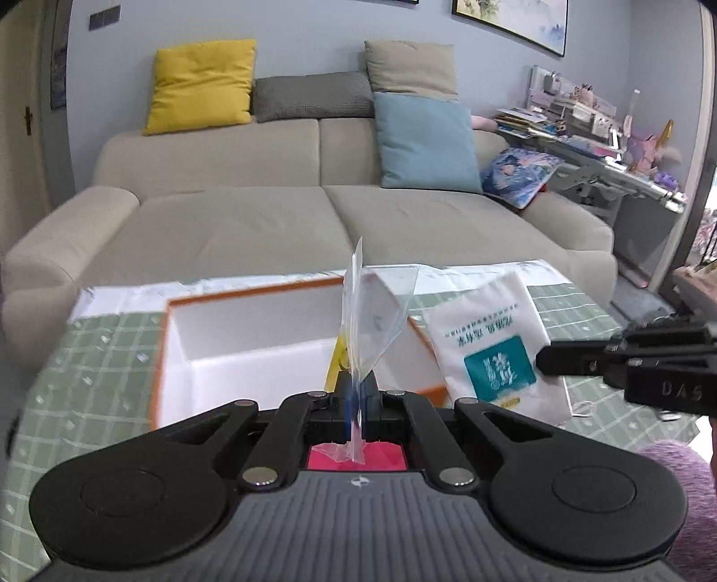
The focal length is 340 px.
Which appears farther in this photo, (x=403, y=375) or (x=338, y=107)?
(x=338, y=107)

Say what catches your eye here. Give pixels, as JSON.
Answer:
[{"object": "clear plastic zip bag", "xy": [372, 313]}]

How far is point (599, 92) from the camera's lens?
137.4 cm

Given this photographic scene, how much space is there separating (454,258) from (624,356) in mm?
625

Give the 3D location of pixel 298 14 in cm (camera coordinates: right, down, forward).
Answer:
(-25.0, -117.1, 99.6)

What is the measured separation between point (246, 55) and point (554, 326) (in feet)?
4.538

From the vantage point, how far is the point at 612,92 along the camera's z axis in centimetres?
136.9

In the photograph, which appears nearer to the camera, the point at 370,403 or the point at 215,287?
the point at 370,403

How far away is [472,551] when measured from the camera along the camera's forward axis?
0.126 ft

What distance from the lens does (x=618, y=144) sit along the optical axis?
4.453 feet

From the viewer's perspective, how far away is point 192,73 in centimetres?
95.6

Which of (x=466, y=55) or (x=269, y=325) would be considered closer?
(x=269, y=325)

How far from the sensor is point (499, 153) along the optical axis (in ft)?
4.232

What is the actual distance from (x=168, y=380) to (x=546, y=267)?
872 millimetres

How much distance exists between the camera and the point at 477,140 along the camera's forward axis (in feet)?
4.314

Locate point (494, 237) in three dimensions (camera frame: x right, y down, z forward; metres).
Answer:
(0.389, -0.175, 0.898)

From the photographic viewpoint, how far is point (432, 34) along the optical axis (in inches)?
45.18

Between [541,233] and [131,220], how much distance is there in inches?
53.14
